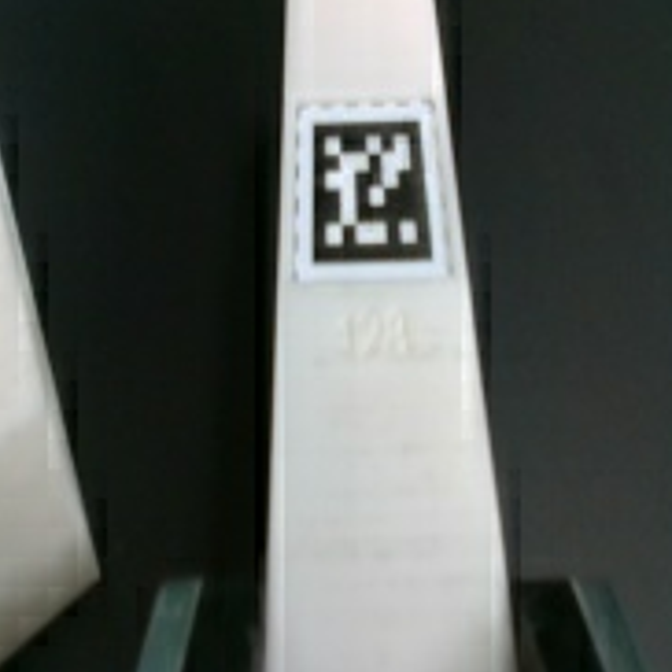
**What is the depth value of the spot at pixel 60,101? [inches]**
5.7 inches

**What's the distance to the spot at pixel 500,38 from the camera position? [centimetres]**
16.4 centimetres

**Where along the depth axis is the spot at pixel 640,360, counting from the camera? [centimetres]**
12.4 centimetres

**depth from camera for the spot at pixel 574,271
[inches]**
5.2 inches

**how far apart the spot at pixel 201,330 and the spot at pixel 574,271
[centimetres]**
8.4 centimetres

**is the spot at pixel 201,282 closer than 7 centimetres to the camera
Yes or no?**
no

